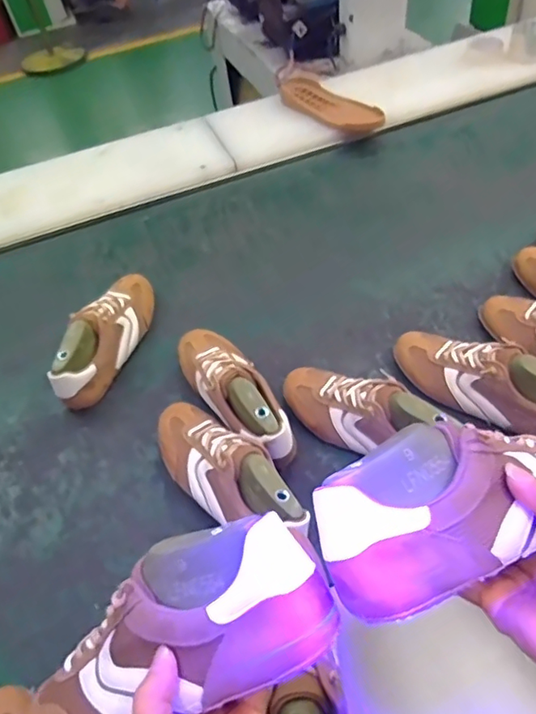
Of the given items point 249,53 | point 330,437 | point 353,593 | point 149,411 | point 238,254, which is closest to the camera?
point 353,593

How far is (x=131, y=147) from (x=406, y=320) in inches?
30.13

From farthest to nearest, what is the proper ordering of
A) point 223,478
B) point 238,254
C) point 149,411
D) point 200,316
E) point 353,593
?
point 238,254
point 200,316
point 149,411
point 223,478
point 353,593

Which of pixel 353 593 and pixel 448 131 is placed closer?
pixel 353 593

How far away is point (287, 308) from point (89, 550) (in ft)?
1.56

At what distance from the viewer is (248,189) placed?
3.723 ft

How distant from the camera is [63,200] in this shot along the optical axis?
115.3 centimetres

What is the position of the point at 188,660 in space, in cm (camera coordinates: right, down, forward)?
(-4.8, 18.3, 32.2)

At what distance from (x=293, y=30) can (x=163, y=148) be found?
58.3 cm

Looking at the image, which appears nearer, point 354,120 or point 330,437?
point 330,437

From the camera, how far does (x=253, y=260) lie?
98.3 cm

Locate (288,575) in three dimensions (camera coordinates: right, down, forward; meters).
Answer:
(0.012, 0.127, 0.310)

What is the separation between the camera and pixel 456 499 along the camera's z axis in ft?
1.08

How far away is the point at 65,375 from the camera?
0.76 m

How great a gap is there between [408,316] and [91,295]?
578 mm

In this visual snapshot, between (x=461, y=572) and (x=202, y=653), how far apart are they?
0.16 m

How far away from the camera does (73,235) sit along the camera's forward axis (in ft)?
3.67

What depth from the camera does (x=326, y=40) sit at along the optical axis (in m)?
1.42

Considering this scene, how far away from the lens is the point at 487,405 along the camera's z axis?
2.349ft

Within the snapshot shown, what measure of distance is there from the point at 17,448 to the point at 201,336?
1.028ft

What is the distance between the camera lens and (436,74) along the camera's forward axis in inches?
49.41

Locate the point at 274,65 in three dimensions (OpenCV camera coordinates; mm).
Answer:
(20, -852, 1568)

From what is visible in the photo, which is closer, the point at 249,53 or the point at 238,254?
the point at 238,254
